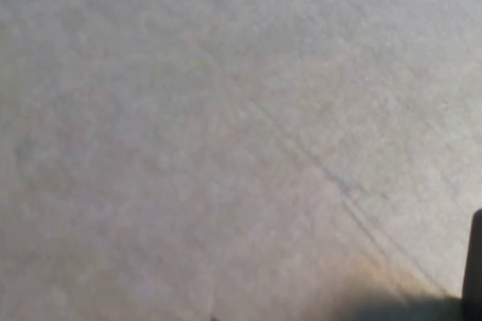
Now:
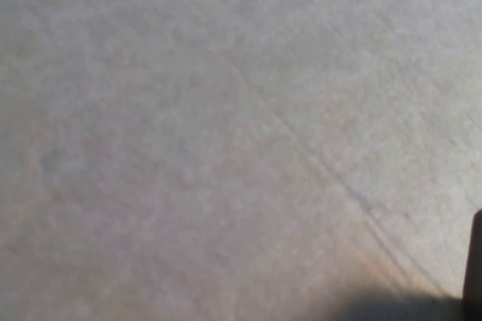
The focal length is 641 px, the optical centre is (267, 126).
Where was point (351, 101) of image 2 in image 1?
[327, 88]
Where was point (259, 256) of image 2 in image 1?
[238, 239]
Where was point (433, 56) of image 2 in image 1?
[406, 44]
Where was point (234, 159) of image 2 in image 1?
[210, 146]
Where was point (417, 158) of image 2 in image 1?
[393, 142]
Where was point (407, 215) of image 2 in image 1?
[384, 197]
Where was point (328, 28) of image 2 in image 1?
[302, 17]
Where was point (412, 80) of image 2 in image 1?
[386, 67]
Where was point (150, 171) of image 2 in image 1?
[125, 158]
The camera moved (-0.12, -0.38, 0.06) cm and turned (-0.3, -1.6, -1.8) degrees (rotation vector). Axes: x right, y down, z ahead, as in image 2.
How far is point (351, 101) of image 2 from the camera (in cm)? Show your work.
Match in image 1: (327, 88)
Lens distortion: small
With the camera's turn undone = (327, 88) rotated by (0.3, 1.6, 1.8) degrees = (346, 87)
Parallax in y = 87 - 101 = -14 px
Pixels from centre = 87 - 126 = -39 px
Depth = (focal length × move down - pixels from centre × move ahead) / parallax = (641 × (-0.38) - (-39) × 0.06) / (-14) = (-243.58 - (-2.34)) / (-14) = -241.24 / (-14) = 17.2 cm
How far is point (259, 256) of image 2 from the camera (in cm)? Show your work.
Match in image 1: (238, 239)
Lens distortion: small
With the camera's turn undone = (238, 239) rotated by (0.3, 1.6, 1.8) degrees = (252, 235)
Parallax in y = 235 - 256 = -21 px
Pixels from centre = 235 - 126 = 109 px
Depth = (focal length × move down - pixels from centre × move ahead) / parallax = (641 × (-0.38) - 109 × 0.06) / (-21) = (-243.58 - 6.54) / (-21) = -250.12 / (-21) = 11.9 cm
